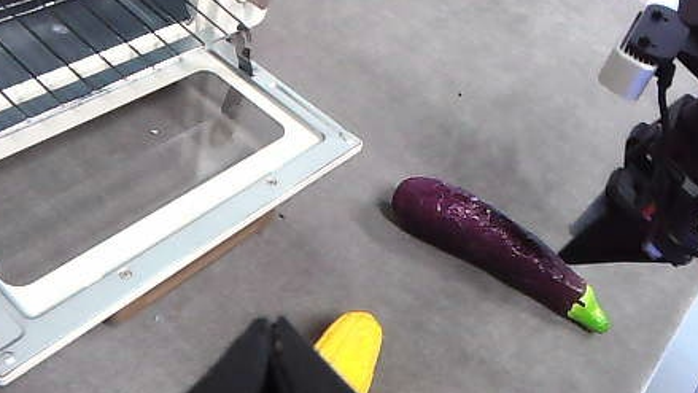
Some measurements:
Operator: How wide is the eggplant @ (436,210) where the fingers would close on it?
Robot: 1.5 inches.
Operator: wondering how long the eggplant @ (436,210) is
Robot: 6.1 inches.
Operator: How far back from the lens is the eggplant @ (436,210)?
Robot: 20.0 inches.
